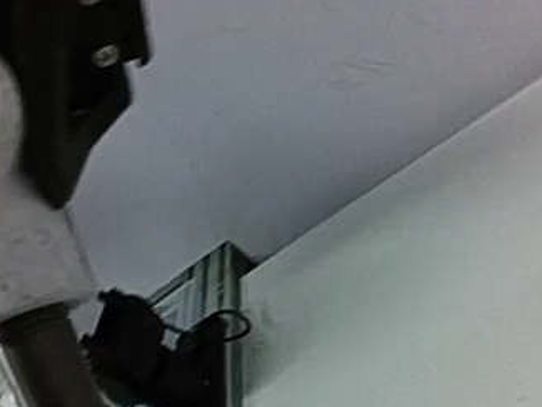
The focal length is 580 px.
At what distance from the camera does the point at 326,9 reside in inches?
20.48

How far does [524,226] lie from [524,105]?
0.501ft

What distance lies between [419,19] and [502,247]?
235 millimetres

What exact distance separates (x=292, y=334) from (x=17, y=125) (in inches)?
18.61

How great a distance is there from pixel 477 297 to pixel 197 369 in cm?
28.6

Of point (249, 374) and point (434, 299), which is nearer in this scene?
point (434, 299)

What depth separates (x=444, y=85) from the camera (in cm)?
56.7

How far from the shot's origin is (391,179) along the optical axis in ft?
1.973

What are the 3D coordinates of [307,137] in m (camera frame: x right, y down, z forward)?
(0.038, -0.070, 0.604)

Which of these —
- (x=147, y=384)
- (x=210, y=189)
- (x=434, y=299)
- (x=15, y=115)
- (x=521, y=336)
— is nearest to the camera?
(x=15, y=115)

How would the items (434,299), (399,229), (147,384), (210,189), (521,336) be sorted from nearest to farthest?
1. (521,336)
2. (434,299)
3. (147,384)
4. (399,229)
5. (210,189)

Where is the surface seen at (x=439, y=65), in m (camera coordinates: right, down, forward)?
(0.168, -0.141, 0.554)

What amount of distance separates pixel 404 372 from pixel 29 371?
363mm

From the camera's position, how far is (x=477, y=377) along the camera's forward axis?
0.380m

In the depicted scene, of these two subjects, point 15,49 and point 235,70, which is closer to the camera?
point 15,49

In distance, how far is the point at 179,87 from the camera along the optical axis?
567mm

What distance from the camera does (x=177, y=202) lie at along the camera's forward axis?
0.653 m

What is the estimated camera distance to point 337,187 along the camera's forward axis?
64.3cm

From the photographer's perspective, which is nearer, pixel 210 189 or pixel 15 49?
pixel 15 49

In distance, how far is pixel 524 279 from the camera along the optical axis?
40.4 centimetres

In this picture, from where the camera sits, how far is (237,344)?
59.9 cm

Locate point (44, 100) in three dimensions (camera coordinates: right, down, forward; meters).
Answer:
(-0.050, -0.023, 0.119)

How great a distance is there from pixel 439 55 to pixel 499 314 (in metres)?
0.274
